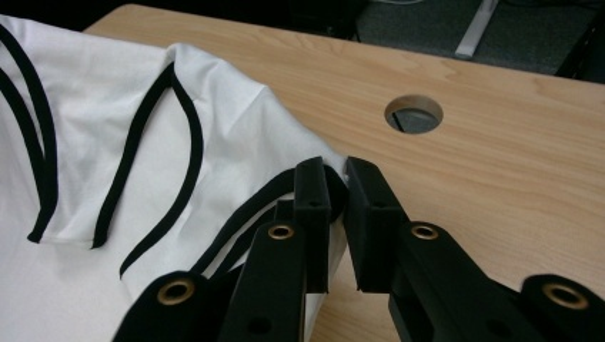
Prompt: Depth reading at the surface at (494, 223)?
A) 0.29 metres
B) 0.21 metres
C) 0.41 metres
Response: B)

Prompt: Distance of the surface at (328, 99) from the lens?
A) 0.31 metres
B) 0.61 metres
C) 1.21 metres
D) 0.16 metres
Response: A)

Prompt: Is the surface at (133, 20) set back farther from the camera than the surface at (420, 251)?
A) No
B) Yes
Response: B)

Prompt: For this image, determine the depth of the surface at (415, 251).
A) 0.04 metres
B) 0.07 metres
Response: B)

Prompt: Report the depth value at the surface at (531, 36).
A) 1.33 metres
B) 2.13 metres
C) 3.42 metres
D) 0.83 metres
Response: A)

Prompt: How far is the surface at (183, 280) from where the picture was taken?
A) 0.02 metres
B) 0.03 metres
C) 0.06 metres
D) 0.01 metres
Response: C)

